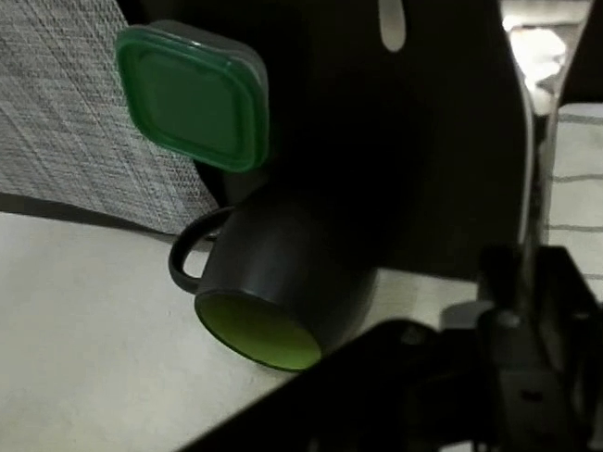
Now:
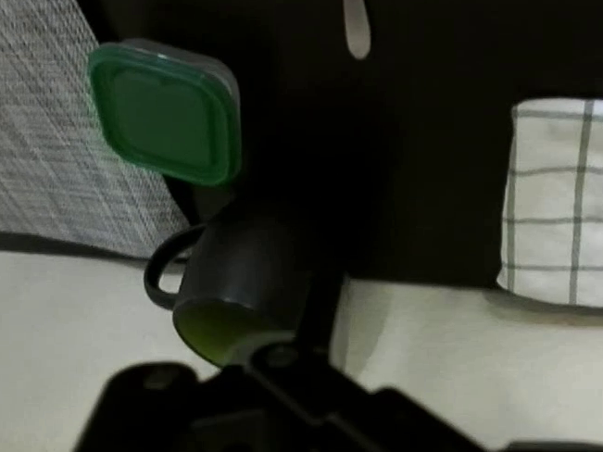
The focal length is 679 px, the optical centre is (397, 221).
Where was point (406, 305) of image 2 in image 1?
[432, 298]
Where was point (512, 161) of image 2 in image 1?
[550, 166]
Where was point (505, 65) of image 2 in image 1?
hidden
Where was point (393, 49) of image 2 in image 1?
[429, 44]
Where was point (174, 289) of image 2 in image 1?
[198, 274]
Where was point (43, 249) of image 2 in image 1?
[77, 218]
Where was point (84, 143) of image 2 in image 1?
[114, 119]
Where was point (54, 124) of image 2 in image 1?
[85, 100]
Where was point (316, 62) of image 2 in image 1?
[348, 52]
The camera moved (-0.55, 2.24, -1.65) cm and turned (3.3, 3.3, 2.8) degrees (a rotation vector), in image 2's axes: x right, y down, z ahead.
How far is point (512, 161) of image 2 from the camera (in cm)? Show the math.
Same point in image 1: (550, 166)
Lens distortion: small
Without the rotation = (550, 166) rotated by (-3.3, -3.3, -2.8) degrees = (507, 199)
Shift in y = 199 - 161 = 38 px
Pixels from centre = 199 - 221 = -22 px
Depth = (focal length · move down - pixels from centre · move ahead) / shift = (679 · 2.24 - (-22) · (-1.65)) / 38 = (1520.96 - 36.3) / 38 = 1484.66 / 38 = 39.1 cm
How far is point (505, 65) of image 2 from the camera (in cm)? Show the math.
Same point in image 1: hidden, so can't triangulate
Depth ≈ 35.9 cm
